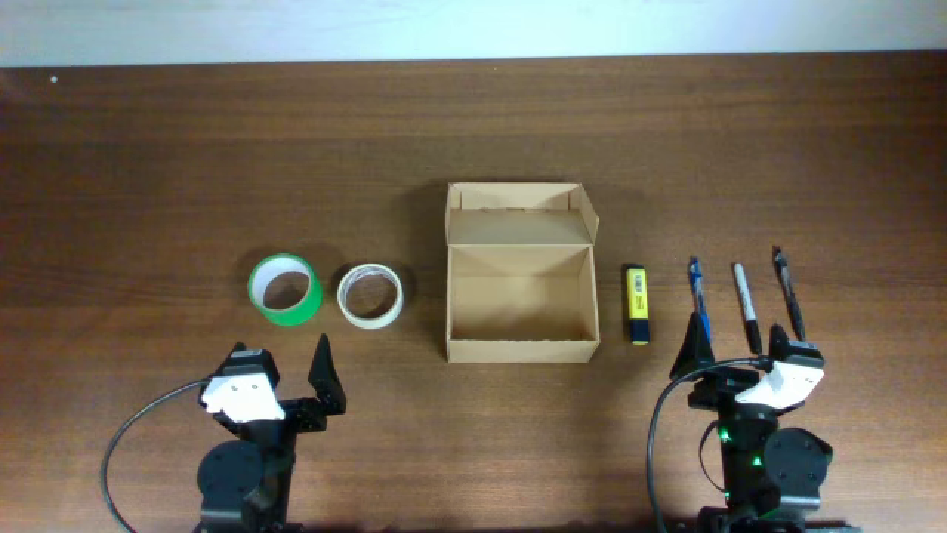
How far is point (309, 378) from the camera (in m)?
0.699
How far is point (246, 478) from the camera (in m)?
0.581
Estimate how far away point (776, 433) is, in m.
0.607
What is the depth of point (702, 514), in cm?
73.1
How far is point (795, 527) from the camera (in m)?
0.650
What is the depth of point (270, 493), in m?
0.614
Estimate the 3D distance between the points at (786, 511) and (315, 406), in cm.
47.2
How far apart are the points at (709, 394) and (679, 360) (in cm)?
5.6
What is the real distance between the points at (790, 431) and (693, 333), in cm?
17.1
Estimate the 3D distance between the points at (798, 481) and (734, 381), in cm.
12.9
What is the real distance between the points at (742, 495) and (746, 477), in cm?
3.2
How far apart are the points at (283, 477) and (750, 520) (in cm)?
45.3
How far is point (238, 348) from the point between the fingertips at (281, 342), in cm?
4.9
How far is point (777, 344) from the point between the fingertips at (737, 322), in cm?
5.3
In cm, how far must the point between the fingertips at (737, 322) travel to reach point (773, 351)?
5.4
